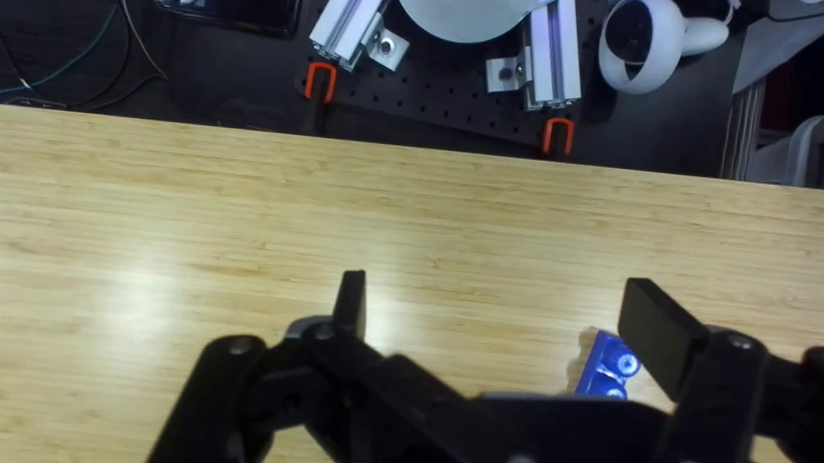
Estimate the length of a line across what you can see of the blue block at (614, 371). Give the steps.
True size ≈ 4.0 cm
Opposite edges: (587, 361), (631, 377)
Size in the image = √((631 − 587)² + (377 − 361)²) = 47 px
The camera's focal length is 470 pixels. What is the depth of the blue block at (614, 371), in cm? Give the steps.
Distance from the camera = focal length × true size / size in the image = 470 × 4.0 / 47 = 40.0 cm
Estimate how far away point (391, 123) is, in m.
0.51
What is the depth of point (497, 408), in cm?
8.9
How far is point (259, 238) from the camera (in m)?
0.44
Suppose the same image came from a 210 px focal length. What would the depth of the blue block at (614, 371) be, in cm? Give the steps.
Distance from the camera = focal length × true size / size in the image = 210 × 4.0 / 47 = 17.9 cm
